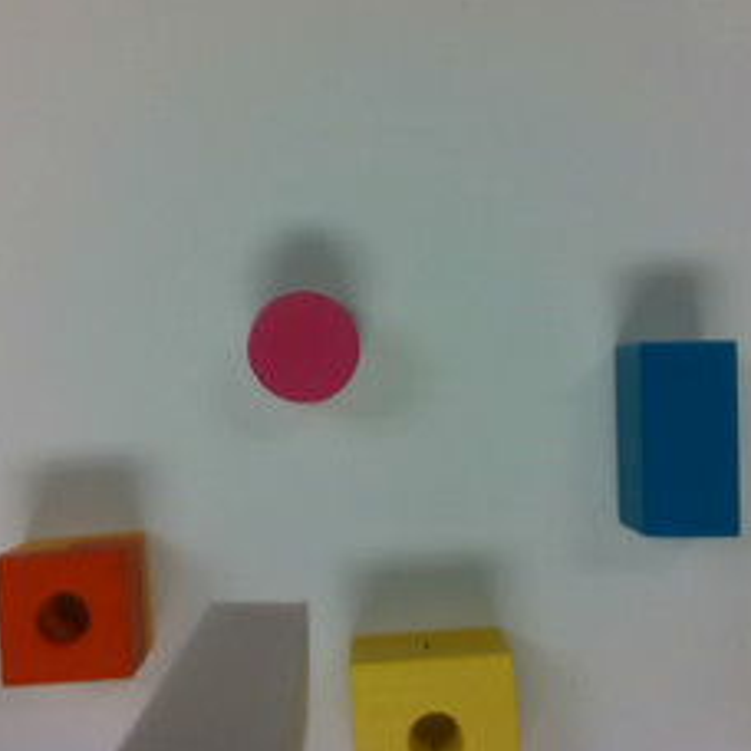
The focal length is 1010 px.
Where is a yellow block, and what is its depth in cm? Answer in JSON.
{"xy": [433, 693], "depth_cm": 30.5}
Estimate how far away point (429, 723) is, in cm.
32.6
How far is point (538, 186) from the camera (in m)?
0.333
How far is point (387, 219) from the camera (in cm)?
33.4
